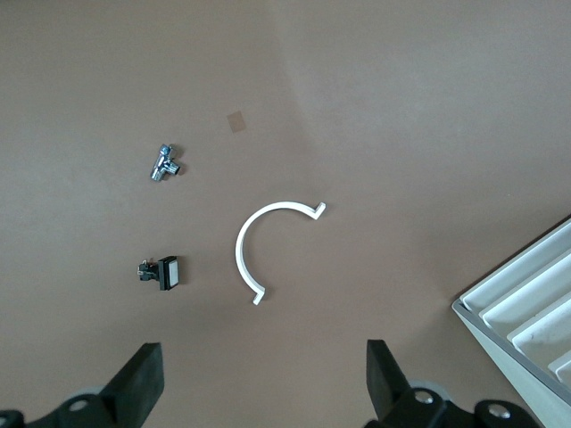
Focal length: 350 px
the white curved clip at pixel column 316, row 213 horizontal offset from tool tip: 5.4 centimeters right
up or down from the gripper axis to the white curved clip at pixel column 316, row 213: up
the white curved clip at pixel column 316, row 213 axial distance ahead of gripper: 38.6 centimeters
